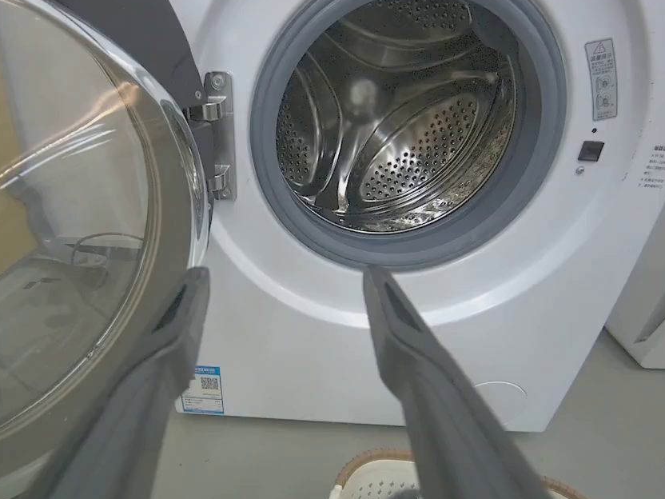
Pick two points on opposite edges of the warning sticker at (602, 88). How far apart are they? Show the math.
Real size: about 8.0 cm
Edges: (598, 40), (606, 119)
Apparent size = sqrt((606 - 598)^2 + (119 - 40)^2) = 79 px
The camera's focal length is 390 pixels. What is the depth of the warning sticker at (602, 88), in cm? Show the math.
Depth = focal length * real size / apparent size = 390 * 8.0 / 79 = 39.5 cm
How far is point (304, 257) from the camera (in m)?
0.50
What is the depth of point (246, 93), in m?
0.41
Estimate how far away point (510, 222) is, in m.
0.46
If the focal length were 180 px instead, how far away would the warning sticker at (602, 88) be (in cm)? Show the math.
Depth = focal length * real size / apparent size = 180 * 8.0 / 79 = 18.2 cm
